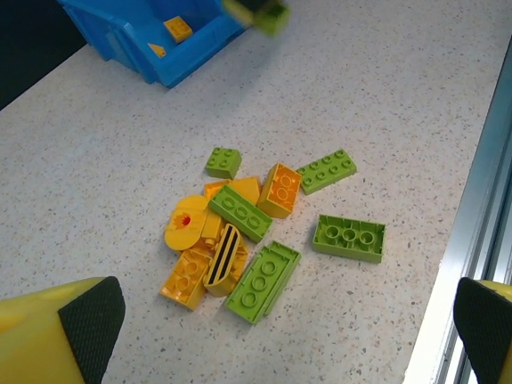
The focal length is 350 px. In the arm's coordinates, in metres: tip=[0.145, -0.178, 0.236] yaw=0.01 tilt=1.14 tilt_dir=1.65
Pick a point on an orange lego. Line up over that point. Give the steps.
Orange lego: pixel (278, 197)
Spot straight below the gripper: below the image
Offset right in the image ≈ -0.040 m
Offset up in the image ≈ 0.166 m
Image right, in the arm's axes = (cos(yaw), sin(yaw)) = (cos(0.01), sin(0.01)) = (1.000, 0.010)
Image up, in the arm's axes = (-sin(yaw), cos(yaw)) = (-0.010, 1.000)
Move = offset right * image right + offset up * image up = -0.040 * (1.000, 0.010) + 0.166 * (-0.010, 1.000) = (-0.042, 0.166) m
New position = tip + move = (0.145, -0.178) + (-0.042, 0.166) = (0.103, -0.012) m
Length of the move = sqrt((-0.042)^2 + 0.166^2) = 0.171 m
Lined up before the move (within 0.02 m)? 0.171 >= 0.02, so no
